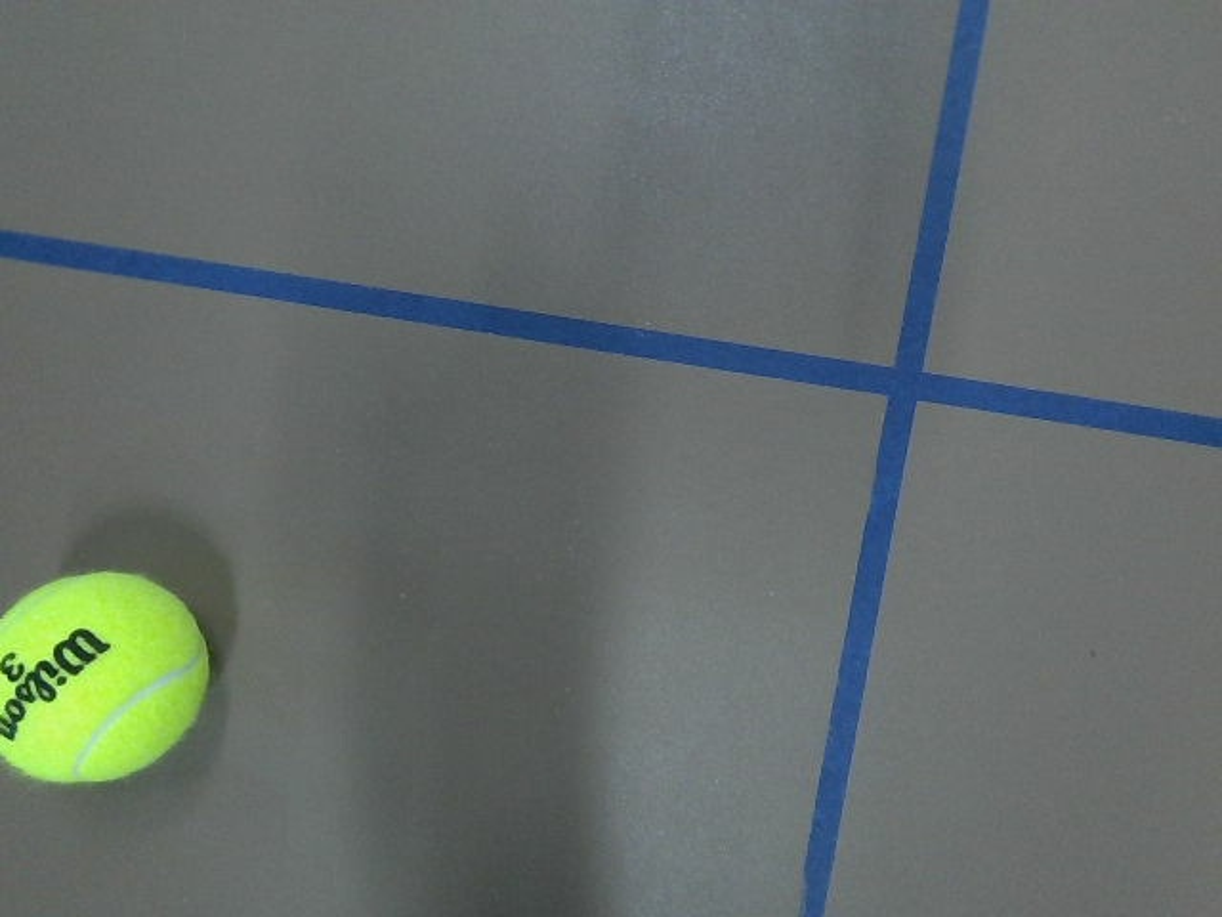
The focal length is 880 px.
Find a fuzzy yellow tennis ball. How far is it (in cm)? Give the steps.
Position in the image: (98, 679)
Edges: (105, 572), (105, 782)
Apparent size = 782 − 572 = 210 px
Actual size ≈ 6.7 cm
Depth = focal length × actual size ÷ apparent size = 880 × 6.7 ÷ 210 = 28.1 cm
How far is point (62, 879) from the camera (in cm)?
33.8
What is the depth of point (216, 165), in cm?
32.2
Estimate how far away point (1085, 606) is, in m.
0.31
